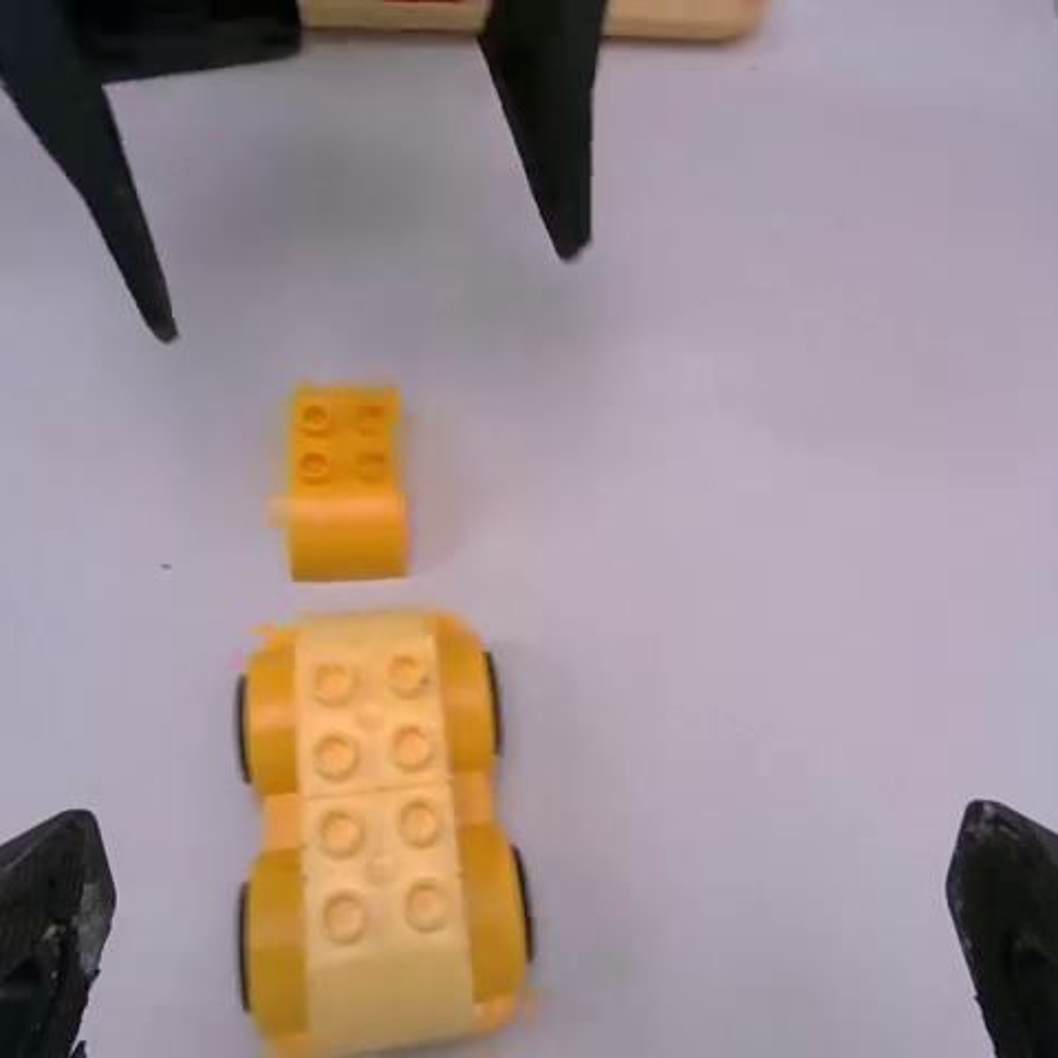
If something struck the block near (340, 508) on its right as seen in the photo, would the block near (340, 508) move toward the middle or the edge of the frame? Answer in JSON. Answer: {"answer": "the edge"}
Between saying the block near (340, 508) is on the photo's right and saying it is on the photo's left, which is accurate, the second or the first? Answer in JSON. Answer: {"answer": "the second"}
